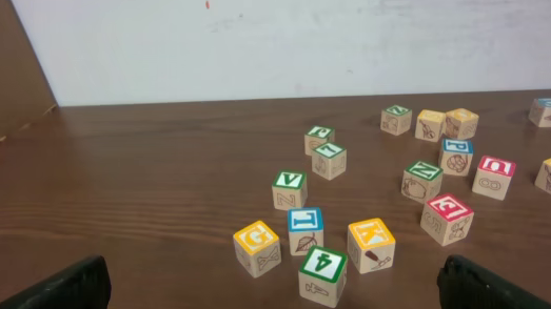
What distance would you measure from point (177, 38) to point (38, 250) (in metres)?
0.40

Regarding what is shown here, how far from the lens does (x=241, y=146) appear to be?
0.48m

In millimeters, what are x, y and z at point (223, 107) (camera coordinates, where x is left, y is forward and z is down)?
(92, 608, -83)

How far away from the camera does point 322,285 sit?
0.834ft

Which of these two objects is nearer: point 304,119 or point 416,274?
point 416,274

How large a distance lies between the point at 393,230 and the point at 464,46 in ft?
1.24

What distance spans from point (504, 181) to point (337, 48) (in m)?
0.33

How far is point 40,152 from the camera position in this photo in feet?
1.71

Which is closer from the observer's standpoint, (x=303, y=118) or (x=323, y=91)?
(x=303, y=118)

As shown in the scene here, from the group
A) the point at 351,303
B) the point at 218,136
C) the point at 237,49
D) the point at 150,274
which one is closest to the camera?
the point at 351,303

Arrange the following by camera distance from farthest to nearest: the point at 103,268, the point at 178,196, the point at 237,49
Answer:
1. the point at 237,49
2. the point at 178,196
3. the point at 103,268

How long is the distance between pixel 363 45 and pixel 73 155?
0.49 meters

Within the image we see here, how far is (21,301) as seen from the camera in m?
0.07

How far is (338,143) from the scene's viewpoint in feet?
1.54

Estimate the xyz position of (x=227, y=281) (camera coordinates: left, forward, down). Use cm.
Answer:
(4.2, 29.2, 10.9)

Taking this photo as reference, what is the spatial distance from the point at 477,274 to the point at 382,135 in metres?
0.42

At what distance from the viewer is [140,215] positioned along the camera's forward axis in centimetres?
37.4

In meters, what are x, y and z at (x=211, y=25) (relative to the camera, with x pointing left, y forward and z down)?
(0.108, 0.571, -0.216)

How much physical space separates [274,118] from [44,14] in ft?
1.47

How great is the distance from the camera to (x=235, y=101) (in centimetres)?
62.7

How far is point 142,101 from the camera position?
2.171ft

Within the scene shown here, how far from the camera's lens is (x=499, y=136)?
0.45 metres
